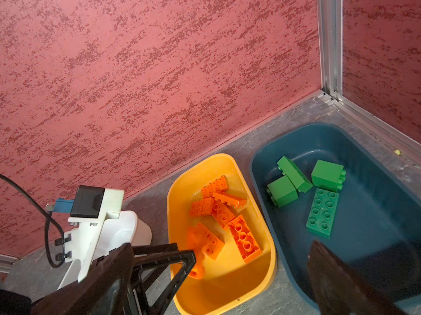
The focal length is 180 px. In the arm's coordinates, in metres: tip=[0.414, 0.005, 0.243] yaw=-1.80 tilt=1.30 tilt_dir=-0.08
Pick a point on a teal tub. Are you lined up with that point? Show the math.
Teal tub: at (379, 245)
Where the gripper would land if lowered vertically: (298, 308)
Offset right in the picture ~ 0.121 m
Offset up in the picture ~ 0.054 m
Picture right, in the arm's axes = (cos(yaw), sin(yaw)) = (cos(-1.80), sin(-1.80)) = (-0.227, -0.974)
Picture up, in the arm's axes = (-sin(yaw), cos(yaw)) = (0.974, -0.227)
Move = offset right * picture right + offset up * picture up = 0.121 * (-0.227, -0.974) + 0.054 * (0.974, -0.227) = (0.025, -0.130) m
Goal = tip + move = (0.414, 0.005) + (0.025, -0.130) = (0.439, -0.125) m
Distance to move = sqrt(0.025**2 + (-0.130)**2) = 0.132 m
Lined up (within 0.02 m)? 0.132 >= 0.02, so no
